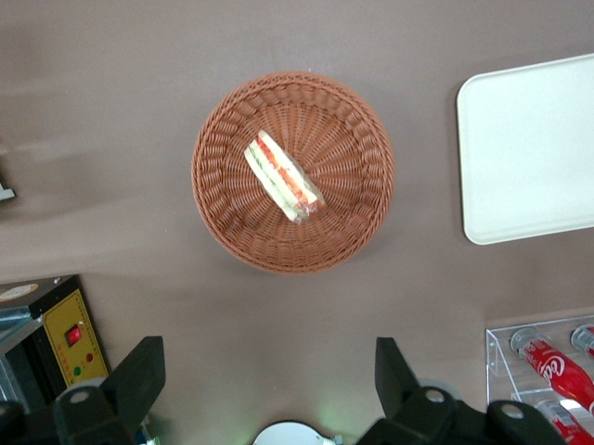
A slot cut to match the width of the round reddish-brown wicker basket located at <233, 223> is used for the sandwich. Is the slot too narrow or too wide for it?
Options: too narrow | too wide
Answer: too wide
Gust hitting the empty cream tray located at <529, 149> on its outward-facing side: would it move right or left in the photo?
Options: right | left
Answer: left
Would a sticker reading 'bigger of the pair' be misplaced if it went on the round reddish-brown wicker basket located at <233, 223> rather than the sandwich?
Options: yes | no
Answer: no
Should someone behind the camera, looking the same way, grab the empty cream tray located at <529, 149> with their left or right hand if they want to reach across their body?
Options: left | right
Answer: left
